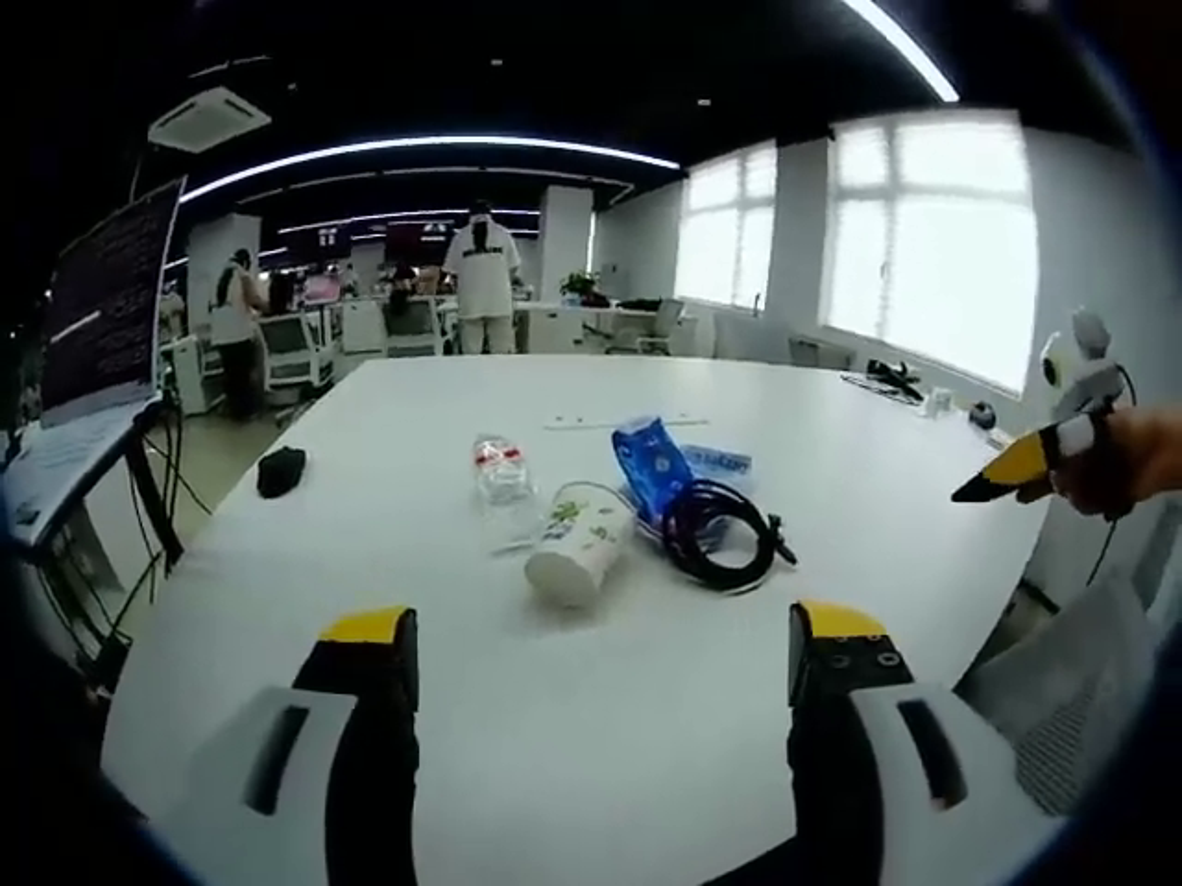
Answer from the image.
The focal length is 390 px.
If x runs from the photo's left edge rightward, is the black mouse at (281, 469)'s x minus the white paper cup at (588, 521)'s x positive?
No
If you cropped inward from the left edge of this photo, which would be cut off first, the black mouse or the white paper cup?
The black mouse
